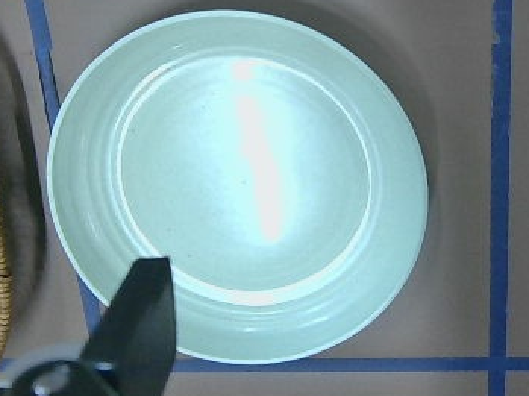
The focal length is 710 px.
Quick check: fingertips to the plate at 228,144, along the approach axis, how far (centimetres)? 21.3
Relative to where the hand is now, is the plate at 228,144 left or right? left
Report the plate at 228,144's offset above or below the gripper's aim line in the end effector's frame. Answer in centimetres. down by 2.9
